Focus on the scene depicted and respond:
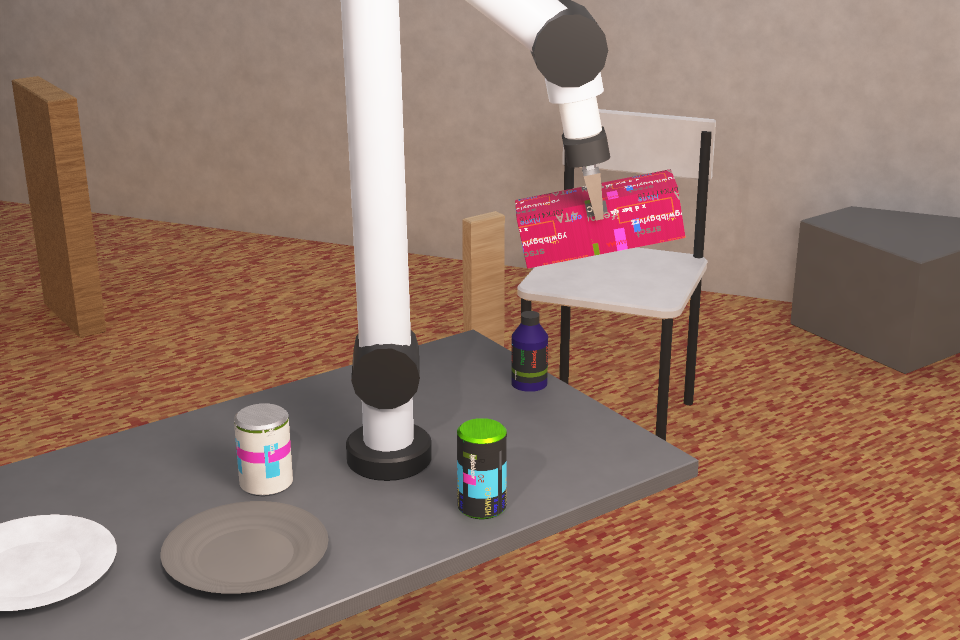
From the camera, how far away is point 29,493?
6.026ft

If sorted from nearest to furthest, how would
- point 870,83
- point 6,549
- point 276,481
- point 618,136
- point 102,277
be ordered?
point 6,549 → point 276,481 → point 618,136 → point 870,83 → point 102,277

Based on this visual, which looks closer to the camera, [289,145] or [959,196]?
[959,196]

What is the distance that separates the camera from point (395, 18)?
164.7cm

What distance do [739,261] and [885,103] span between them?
72.6 cm

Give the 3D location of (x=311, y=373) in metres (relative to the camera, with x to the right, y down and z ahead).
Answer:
(-0.518, 0.165, 4.073)

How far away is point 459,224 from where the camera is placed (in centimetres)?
490.4

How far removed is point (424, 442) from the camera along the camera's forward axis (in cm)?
189.4

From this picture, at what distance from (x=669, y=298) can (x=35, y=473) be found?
192.1 cm

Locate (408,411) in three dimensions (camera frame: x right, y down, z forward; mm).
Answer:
(-101, 129, 1866)

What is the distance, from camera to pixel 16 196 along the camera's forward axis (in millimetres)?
5576

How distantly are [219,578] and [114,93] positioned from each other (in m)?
3.928

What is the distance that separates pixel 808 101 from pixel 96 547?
3.192 m

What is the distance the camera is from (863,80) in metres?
4.210

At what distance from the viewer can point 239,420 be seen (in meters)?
1.798

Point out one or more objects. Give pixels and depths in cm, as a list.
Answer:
- can (263,449): 179.4 cm
- plate (244,547): 170.5 cm

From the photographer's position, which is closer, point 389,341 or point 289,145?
point 389,341

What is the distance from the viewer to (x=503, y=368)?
2196 millimetres
